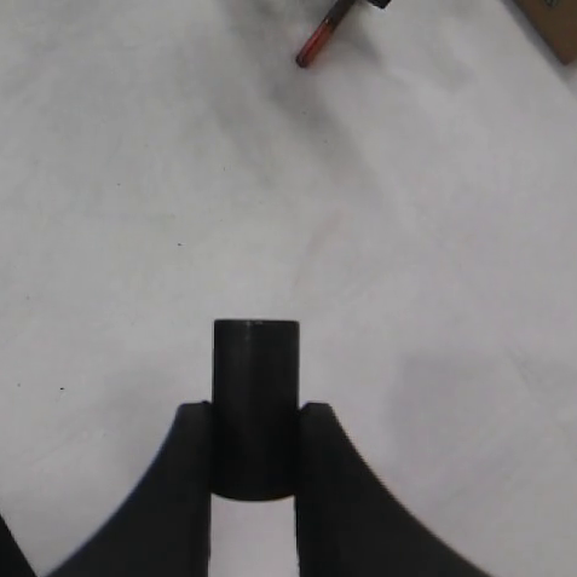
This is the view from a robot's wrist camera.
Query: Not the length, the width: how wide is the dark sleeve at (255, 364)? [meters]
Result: About 0.016m.
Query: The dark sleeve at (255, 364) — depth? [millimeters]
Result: About 112mm.
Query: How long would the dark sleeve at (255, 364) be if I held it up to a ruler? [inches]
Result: About 1.3in.
